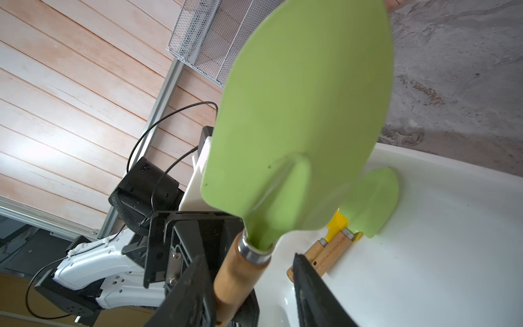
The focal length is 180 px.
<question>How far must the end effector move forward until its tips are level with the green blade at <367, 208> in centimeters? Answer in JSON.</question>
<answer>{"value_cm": 14.8}</answer>
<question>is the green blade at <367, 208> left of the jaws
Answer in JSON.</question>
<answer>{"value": false}</answer>
